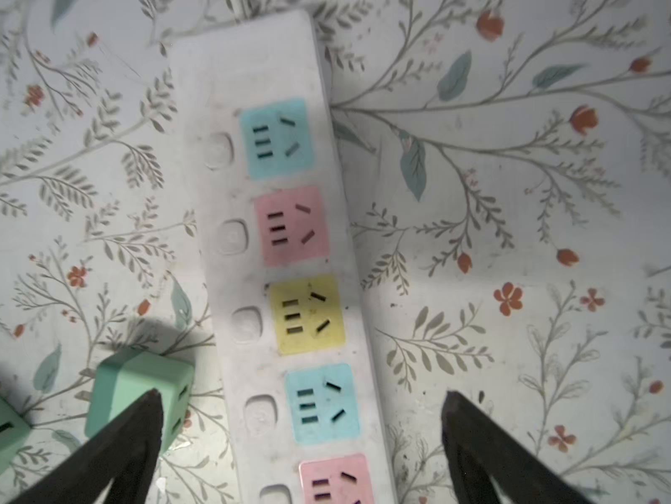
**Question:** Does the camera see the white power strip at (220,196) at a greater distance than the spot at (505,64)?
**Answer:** no

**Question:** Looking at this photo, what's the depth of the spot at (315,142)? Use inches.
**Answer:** About 5.6 in.

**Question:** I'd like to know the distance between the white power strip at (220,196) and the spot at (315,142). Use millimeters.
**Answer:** The distance is about 55 mm.

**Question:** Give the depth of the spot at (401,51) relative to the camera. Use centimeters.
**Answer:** The depth is 17.4 cm.

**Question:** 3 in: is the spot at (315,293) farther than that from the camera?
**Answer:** yes

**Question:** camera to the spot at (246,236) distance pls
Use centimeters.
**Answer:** About 13.9 cm.

